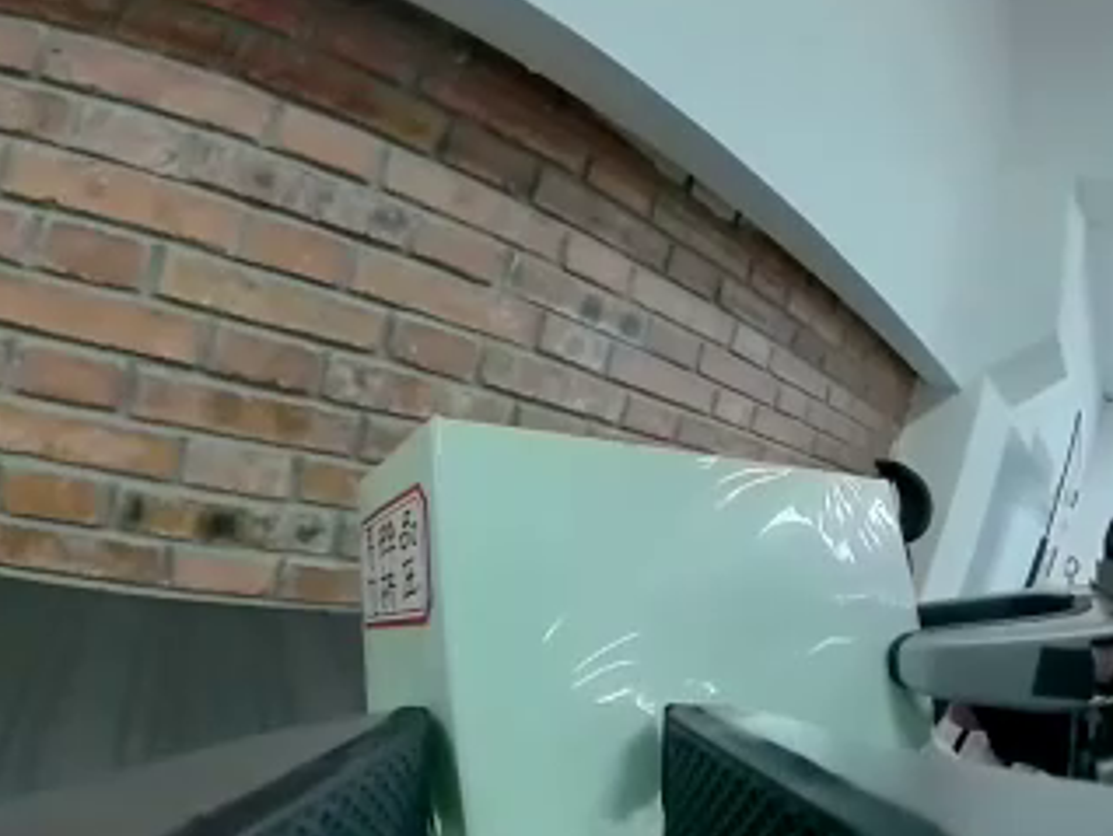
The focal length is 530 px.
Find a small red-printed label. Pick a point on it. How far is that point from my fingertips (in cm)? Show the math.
Where the fingertips would meet: pixel (581, 693), depth ≈ 11.0 cm
Small red-printed label: pixel (397, 540), depth ≈ 10.7 cm
Ahead = object depth − fingertip depth = 10.7 − 11.0 = -0.3 cm
Right of the fingertips ≈ -3.9 cm
Down from the fingertips ≈ -3.5 cm
Total distance = √(ahead² + right² + down²) = √((-0.3)² + (-3.9)² + (-3.5)²) = 5.2 cm
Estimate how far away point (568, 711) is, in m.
0.10
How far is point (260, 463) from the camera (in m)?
0.52
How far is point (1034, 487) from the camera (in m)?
2.08
